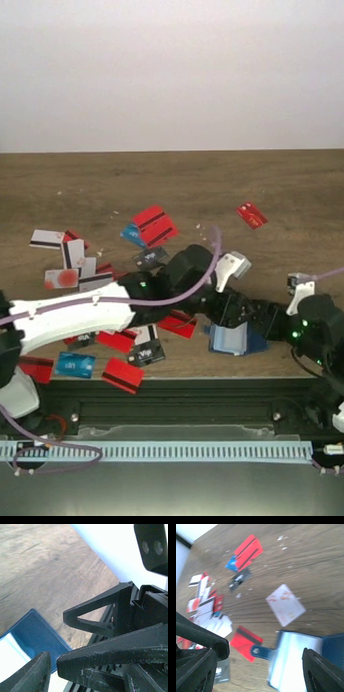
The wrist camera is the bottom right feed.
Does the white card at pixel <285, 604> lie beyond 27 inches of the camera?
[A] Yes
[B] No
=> B
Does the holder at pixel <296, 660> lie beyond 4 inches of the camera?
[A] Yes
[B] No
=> A
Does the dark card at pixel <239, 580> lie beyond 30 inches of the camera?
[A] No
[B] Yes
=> A
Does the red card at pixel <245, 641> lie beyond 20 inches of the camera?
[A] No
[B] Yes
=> A
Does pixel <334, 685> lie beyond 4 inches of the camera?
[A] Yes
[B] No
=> B
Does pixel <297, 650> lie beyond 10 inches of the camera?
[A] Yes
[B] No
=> B
